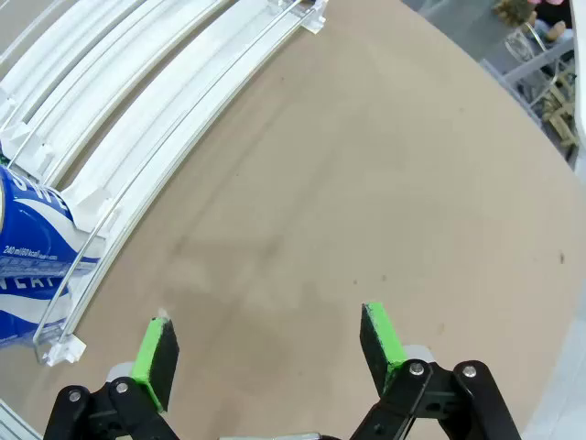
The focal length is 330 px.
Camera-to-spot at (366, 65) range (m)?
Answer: 0.297 m
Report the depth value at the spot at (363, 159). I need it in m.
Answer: 0.282 m
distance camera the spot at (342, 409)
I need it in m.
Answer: 0.250 m
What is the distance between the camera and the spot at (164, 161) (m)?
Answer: 0.238 m
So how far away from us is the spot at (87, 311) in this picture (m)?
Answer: 0.218 m
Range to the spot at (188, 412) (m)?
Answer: 0.224 m
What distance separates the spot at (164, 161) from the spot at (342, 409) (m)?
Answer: 0.246 m
